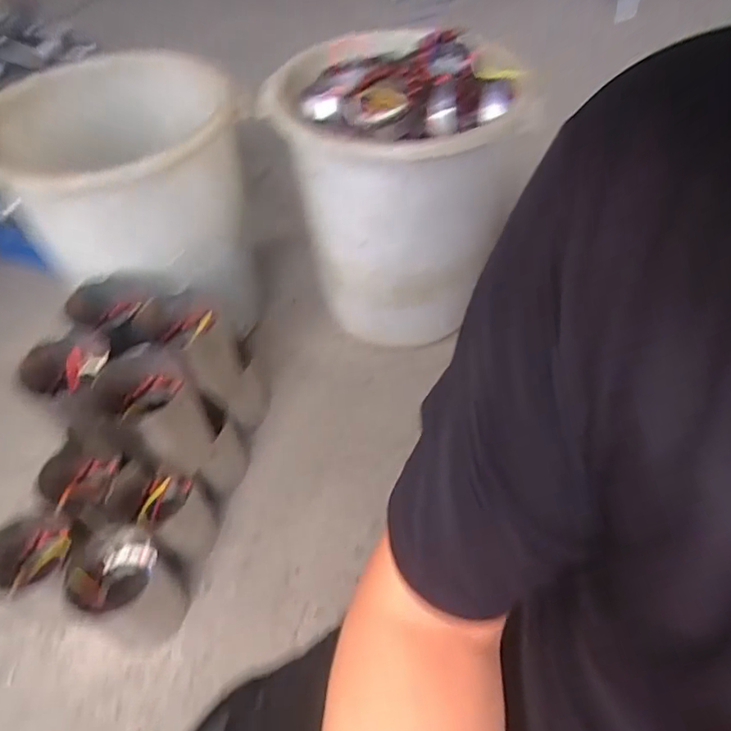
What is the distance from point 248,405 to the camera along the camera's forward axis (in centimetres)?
106.0

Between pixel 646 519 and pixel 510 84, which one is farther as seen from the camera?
pixel 510 84

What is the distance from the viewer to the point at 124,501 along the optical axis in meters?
0.843

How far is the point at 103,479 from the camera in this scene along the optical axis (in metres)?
0.917

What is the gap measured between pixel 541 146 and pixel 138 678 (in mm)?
973

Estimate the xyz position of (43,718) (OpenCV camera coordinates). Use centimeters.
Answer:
(-44.5, 48.7, 79.2)

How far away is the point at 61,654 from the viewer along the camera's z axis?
0.822 m

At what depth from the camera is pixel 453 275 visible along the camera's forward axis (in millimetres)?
1029

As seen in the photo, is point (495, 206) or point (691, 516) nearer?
point (691, 516)

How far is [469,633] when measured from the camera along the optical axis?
1.063 feet

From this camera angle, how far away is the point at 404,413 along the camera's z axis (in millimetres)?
1089

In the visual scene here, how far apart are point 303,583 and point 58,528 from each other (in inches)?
14.79

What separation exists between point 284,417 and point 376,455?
0.605 feet

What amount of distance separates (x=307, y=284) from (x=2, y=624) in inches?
34.49

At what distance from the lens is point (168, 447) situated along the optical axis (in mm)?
818

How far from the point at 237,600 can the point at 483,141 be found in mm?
767

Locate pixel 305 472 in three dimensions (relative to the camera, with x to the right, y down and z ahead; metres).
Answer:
(-0.106, 0.188, 1.011)

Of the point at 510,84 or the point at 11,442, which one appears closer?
the point at 510,84

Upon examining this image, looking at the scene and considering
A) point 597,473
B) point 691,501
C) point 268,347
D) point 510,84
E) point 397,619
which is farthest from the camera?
point 268,347

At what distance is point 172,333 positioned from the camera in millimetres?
887

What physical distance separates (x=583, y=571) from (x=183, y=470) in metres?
0.724

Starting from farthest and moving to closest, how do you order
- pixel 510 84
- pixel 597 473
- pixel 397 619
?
pixel 510 84
pixel 397 619
pixel 597 473

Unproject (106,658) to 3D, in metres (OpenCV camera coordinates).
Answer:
(-0.366, 0.415, 0.812)
